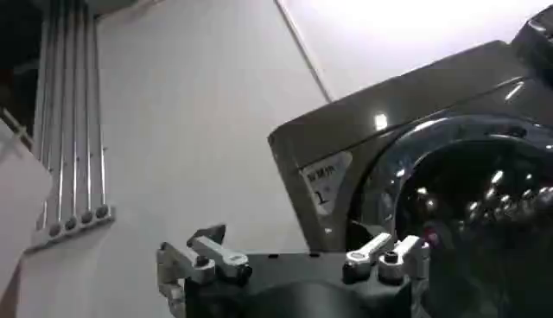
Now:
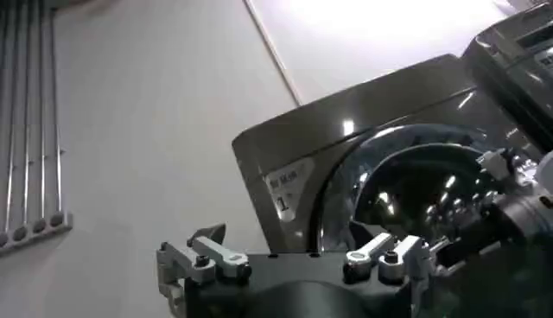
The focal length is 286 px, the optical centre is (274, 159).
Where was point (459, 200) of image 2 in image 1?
[507, 196]
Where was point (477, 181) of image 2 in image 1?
[528, 175]
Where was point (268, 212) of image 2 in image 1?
[304, 205]
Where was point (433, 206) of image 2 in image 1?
[478, 203]
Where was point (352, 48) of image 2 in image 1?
[386, 41]
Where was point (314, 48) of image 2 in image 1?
[346, 43]
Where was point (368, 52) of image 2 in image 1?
[402, 44]
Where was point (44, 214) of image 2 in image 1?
[91, 207]
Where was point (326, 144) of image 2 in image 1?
[364, 137]
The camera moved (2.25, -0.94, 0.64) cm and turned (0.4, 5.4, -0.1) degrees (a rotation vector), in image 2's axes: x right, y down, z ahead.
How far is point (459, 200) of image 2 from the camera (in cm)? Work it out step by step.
In image 1: (507, 196)
Lens distortion: small
Corrected for the turn = (507, 196) rotated by (-0.4, -5.4, 0.1) degrees = (465, 196)
Shift in x = 465 − 459 = 6 px, too small to triangulate
Estimated depth ≈ 59.9 cm
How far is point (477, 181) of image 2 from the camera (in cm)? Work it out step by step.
In image 1: (528, 175)
Lens distortion: small
Corrected for the turn = (528, 175) rotated by (-0.4, -5.4, 0.1) degrees = (483, 176)
Shift in x = 483 − 477 = 6 px, too small to triangulate
Estimated depth ≈ 59.1 cm
